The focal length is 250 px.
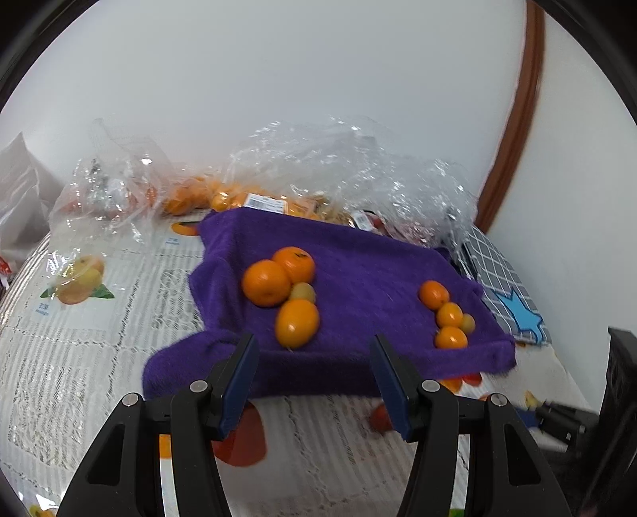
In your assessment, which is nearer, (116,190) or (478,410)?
(478,410)

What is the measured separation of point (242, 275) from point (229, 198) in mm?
158

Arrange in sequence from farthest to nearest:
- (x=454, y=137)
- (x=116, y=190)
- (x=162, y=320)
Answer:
(x=454, y=137)
(x=116, y=190)
(x=162, y=320)

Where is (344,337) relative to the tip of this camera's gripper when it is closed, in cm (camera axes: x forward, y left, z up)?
(8.0, -2.6, -2.0)

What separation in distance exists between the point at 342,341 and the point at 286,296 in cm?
6.3

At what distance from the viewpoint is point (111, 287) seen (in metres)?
0.165

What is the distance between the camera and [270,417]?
138mm

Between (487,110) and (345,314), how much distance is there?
27.36 inches

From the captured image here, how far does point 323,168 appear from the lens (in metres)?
0.388

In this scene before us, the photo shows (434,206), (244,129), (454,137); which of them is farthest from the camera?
(454,137)

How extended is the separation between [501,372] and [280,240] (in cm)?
33.2

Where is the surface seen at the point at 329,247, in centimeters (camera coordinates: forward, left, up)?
(32.6, -1.8, 3.7)

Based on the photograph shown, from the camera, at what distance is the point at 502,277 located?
42.2 cm

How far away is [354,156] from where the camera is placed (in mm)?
400

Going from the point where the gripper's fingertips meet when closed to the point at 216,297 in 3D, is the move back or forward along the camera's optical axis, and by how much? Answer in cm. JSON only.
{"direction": "forward", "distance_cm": 3.1}

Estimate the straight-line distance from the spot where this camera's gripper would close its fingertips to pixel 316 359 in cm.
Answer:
2.3

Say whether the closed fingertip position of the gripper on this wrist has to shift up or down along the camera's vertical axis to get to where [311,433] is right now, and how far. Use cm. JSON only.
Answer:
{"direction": "down", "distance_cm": 6.9}

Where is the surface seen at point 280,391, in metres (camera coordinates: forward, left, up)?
(0.149, 0.024, -0.077)

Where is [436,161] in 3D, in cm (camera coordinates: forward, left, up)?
(32.6, -19.2, 18.1)

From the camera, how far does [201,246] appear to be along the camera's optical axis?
0.258 meters

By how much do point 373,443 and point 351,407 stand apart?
3.3cm

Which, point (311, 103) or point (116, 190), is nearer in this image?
point (116, 190)

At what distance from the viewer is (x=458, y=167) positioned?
12.90 inches

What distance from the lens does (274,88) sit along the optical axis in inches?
12.64

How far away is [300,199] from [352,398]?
290 millimetres

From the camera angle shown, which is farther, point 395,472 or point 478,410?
point 395,472

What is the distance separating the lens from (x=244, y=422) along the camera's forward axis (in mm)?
128
